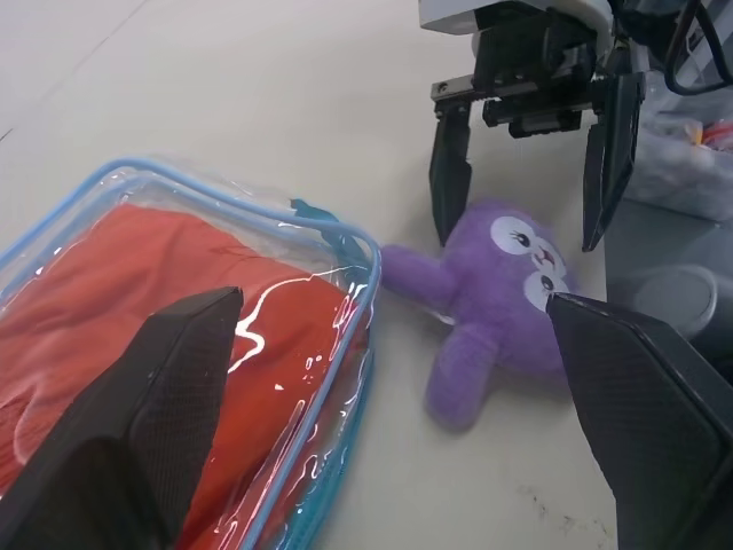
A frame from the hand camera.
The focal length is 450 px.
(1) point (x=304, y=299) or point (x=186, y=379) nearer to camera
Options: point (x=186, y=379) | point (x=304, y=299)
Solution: point (x=186, y=379)
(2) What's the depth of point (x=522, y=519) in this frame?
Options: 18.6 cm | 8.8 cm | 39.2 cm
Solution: 18.6 cm
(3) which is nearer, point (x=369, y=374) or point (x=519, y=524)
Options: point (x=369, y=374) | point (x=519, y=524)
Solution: point (x=519, y=524)
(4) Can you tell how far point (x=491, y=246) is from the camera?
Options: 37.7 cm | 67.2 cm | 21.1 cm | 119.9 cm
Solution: 21.1 cm
